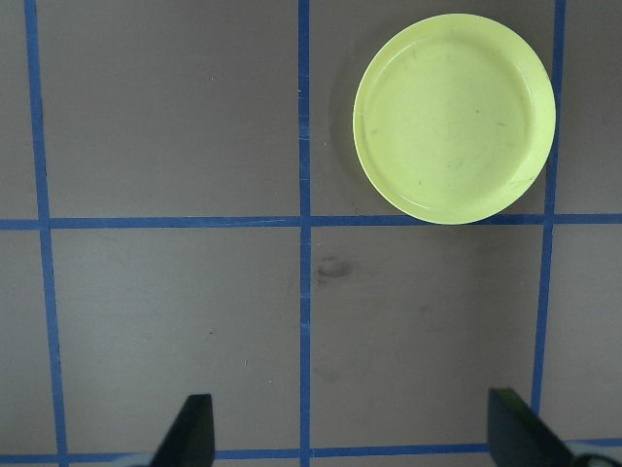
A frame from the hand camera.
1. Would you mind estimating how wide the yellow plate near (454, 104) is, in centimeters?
About 18.6 cm.
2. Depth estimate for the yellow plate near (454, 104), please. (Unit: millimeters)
About 418 mm.
